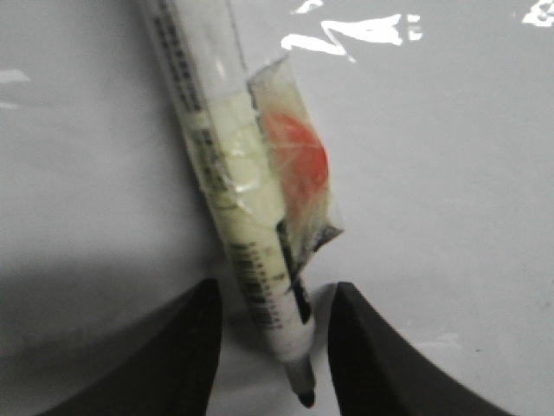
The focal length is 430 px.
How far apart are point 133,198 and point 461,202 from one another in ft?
0.290

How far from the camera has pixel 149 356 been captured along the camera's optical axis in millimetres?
77

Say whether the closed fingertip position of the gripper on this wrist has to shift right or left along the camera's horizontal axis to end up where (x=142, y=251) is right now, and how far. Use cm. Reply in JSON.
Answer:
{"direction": "left", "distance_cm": 3.5}

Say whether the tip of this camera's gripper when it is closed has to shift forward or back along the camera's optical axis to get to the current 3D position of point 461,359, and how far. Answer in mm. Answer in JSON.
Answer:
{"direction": "forward", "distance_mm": 27}

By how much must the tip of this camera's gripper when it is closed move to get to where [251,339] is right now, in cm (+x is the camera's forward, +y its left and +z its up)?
(1.2, 0.7, -1.1)

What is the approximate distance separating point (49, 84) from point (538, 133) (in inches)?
4.80

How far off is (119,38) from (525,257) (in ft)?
0.417

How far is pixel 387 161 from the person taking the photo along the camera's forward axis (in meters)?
0.112

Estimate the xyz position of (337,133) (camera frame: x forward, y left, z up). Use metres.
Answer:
(0.107, -0.015, 0.014)

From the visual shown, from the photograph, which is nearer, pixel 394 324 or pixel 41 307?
pixel 394 324

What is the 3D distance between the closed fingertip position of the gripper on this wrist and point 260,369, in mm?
28

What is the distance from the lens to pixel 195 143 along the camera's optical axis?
0.263 ft

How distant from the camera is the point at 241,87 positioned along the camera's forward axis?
81 millimetres

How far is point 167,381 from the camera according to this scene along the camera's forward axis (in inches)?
3.06

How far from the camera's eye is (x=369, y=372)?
3.61 inches

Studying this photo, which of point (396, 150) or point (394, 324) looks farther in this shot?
point (396, 150)

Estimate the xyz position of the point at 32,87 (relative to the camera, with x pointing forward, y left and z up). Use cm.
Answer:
(9.5, 5.4, 2.3)

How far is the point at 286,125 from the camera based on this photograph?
94mm

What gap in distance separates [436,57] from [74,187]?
0.093 m

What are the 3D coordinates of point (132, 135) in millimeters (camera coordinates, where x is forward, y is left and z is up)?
(102, 34, 13)

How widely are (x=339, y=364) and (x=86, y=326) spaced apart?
0.069 metres

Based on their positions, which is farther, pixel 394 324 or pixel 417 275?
pixel 417 275

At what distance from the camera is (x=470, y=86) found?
107 mm

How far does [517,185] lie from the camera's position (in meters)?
0.120

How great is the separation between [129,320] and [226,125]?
7.1cm
